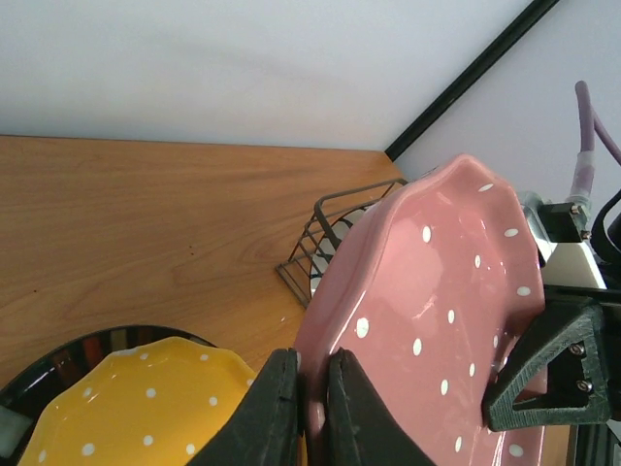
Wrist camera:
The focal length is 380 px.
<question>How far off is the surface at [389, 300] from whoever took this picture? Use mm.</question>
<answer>Close to 124 mm.</answer>
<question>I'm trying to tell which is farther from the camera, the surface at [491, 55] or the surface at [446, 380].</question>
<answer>Probably the surface at [491, 55].</answer>
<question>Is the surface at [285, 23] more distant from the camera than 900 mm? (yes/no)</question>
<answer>No.</answer>
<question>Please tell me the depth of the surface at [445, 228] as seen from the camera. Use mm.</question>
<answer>Depth: 154 mm.</answer>
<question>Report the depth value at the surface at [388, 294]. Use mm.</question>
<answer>Maybe 124 mm.</answer>
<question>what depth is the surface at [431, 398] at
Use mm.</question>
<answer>Somewhere near 141 mm.</answer>
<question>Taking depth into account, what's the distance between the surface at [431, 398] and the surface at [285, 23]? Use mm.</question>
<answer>It comes to 468 mm.</answer>
